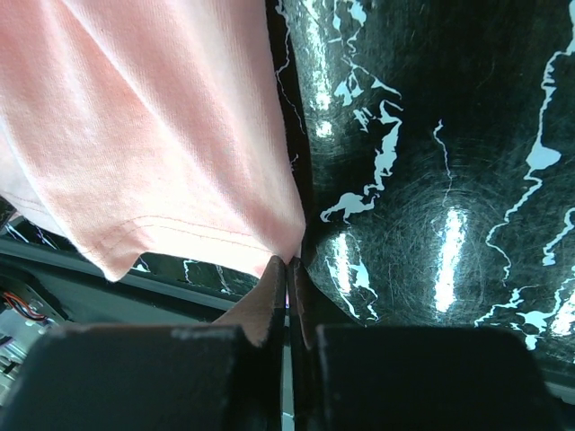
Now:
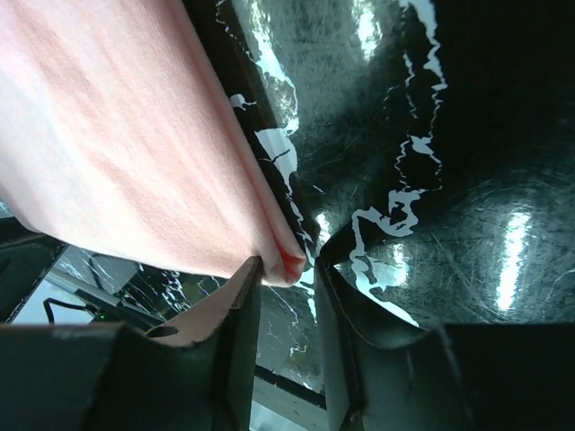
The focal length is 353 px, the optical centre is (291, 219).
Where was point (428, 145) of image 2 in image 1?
moved
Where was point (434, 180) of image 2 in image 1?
moved
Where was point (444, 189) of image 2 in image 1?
moved
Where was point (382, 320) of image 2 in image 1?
on the gripper
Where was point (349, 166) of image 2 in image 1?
moved
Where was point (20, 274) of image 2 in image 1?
out of view
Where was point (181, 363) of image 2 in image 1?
on the gripper
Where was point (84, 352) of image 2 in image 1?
on the gripper
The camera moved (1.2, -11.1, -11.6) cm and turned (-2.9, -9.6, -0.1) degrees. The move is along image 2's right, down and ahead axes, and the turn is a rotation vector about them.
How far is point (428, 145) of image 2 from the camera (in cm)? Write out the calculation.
Same point in image 1: it moved, so can't triangulate
Depth by eye ≈ 8.7 cm
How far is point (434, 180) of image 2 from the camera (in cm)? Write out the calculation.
Same point in image 1: it moved, so can't triangulate
Depth by eye ≈ 9.4 cm
